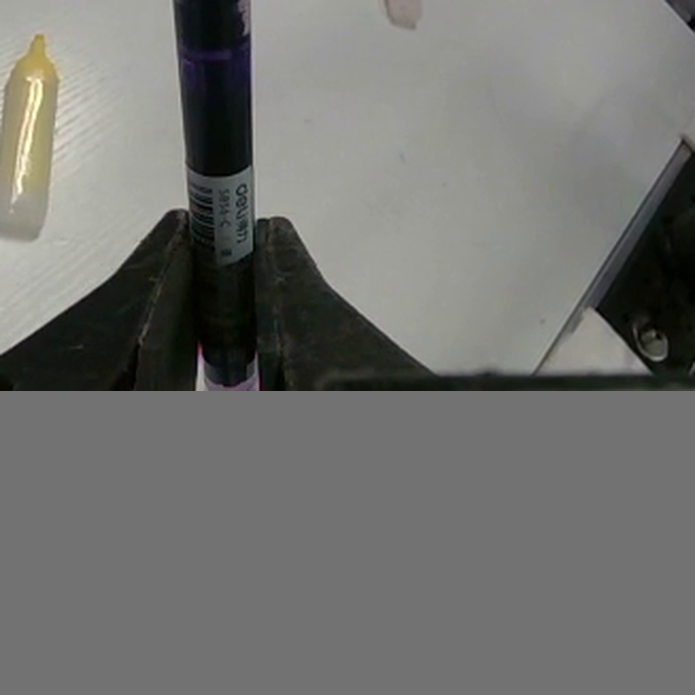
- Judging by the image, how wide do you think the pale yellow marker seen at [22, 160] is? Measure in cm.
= 2.5
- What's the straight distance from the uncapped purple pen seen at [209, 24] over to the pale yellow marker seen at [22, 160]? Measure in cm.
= 30.8
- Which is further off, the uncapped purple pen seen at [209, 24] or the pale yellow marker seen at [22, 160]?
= pale yellow marker
